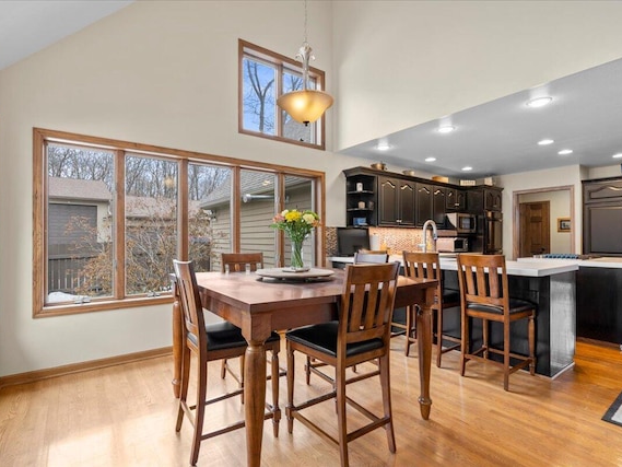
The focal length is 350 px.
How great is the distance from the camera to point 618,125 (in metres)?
3.98

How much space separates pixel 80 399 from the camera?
2.57 m

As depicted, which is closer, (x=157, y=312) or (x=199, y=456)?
(x=199, y=456)

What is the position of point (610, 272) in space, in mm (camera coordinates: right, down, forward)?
(3190, 418, 3786)

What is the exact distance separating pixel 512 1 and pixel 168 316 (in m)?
4.36

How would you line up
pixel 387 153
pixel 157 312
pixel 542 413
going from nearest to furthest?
pixel 542 413 → pixel 157 312 → pixel 387 153

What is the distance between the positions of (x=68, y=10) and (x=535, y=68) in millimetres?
3746

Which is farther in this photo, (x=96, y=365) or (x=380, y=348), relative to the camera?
(x=96, y=365)

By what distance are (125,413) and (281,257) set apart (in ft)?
8.31

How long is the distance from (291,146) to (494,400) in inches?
138

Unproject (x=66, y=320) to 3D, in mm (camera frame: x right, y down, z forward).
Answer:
(-2172, 775, 3035)

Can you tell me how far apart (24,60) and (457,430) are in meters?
4.30

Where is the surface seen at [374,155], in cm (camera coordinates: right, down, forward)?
(97, -119, 537)

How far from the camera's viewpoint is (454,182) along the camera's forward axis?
7.18 metres

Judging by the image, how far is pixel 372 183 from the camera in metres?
5.24

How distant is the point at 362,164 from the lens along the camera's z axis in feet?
17.9

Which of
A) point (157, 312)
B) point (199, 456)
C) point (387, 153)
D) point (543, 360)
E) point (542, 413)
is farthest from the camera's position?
point (387, 153)

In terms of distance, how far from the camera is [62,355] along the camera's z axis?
9.89ft

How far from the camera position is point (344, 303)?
1722 mm

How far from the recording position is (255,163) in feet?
13.9

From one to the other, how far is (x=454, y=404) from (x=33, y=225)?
3.64 metres

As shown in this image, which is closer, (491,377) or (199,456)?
(199,456)

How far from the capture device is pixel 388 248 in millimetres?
5739
